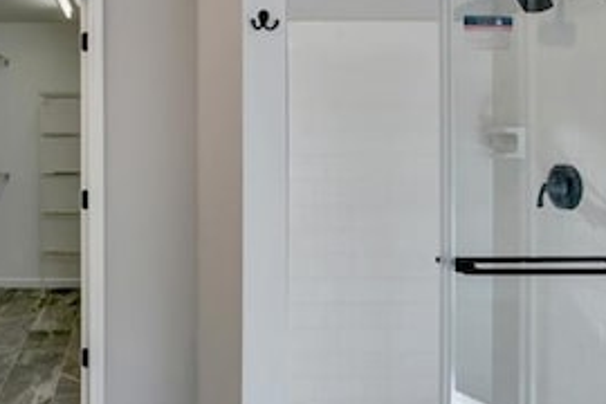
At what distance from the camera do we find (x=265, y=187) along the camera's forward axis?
1545mm

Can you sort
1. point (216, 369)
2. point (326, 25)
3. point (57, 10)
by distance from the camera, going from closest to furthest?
1. point (216, 369)
2. point (326, 25)
3. point (57, 10)

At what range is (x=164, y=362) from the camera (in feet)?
8.32

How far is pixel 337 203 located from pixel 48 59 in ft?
10.8

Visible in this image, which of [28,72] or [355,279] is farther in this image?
[28,72]

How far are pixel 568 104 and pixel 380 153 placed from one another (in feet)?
2.61

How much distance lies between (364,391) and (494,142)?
136 cm

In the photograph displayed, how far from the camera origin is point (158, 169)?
2446 millimetres

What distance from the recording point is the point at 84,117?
7.70 feet

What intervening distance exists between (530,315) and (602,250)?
0.37 meters

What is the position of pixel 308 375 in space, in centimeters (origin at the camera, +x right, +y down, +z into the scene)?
(-3, 81, 281)

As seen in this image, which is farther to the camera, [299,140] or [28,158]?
[28,158]

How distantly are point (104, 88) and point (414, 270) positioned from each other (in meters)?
1.70

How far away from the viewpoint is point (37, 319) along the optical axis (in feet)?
13.0

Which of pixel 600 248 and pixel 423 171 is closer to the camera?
pixel 600 248

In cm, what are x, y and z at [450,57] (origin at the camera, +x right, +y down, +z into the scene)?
(45, -50, 199)

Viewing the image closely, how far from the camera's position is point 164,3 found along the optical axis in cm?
236

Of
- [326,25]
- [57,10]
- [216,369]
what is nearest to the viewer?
[216,369]

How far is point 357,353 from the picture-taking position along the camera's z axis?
286 centimetres

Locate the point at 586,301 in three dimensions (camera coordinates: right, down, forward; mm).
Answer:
(938, 328, 2363)

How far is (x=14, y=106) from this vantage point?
453 cm

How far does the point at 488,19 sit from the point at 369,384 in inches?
68.2

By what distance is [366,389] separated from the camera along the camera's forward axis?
113 inches
